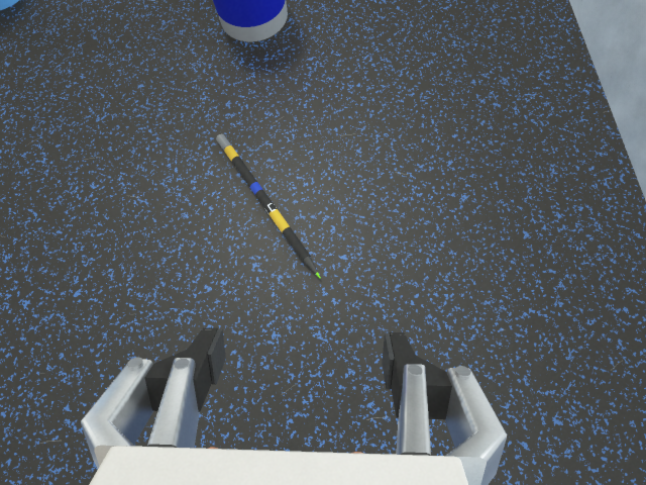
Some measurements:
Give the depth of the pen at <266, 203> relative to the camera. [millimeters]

~284mm

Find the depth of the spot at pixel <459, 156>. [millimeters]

~297mm

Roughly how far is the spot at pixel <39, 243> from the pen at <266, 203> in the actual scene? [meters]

~0.171m

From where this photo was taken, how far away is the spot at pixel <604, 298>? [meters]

~0.257m

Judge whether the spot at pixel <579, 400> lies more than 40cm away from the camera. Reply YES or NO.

NO

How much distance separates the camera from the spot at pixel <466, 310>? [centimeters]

~25.9cm

